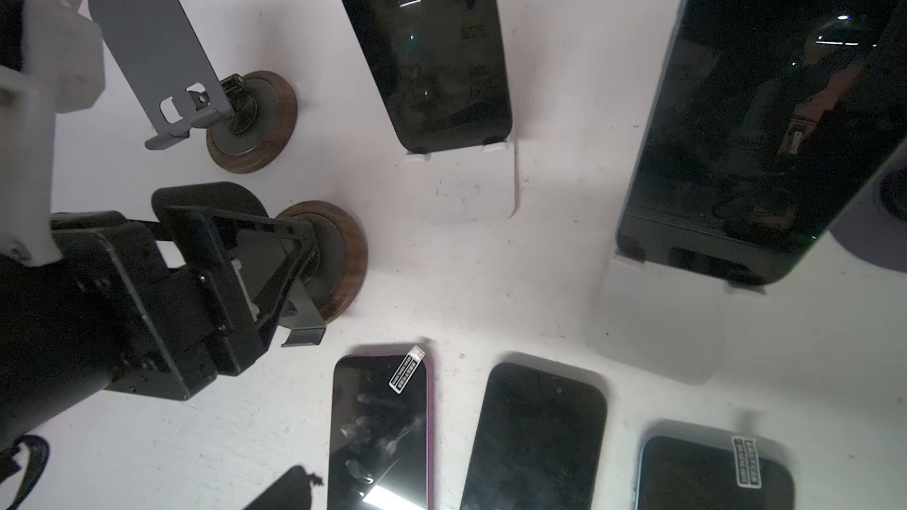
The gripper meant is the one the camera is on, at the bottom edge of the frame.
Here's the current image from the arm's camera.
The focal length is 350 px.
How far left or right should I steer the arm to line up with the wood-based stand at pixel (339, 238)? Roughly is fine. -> 11 cm to the left
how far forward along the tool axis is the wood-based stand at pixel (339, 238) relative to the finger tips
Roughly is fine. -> about 18 cm
